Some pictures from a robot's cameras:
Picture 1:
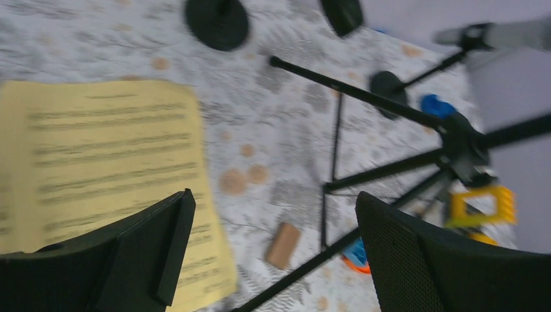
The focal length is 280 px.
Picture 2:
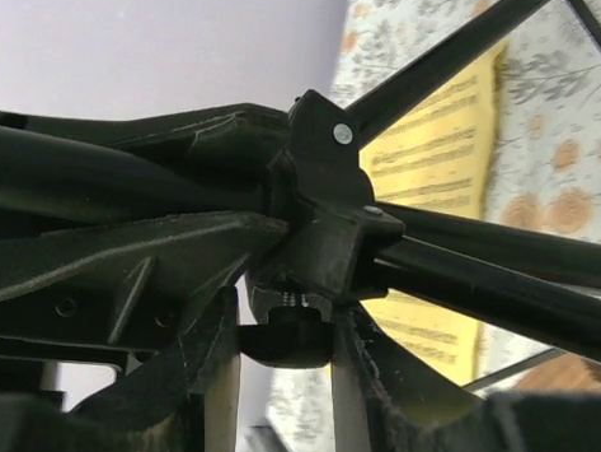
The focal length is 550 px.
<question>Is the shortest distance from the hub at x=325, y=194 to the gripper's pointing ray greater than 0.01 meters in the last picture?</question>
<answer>yep</answer>
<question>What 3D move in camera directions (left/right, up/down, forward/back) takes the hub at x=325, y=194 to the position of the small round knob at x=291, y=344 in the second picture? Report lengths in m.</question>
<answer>0.009 meters to the left, then 0.038 meters down, then 0.009 meters back</answer>
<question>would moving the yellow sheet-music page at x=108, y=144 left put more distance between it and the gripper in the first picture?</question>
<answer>yep</answer>
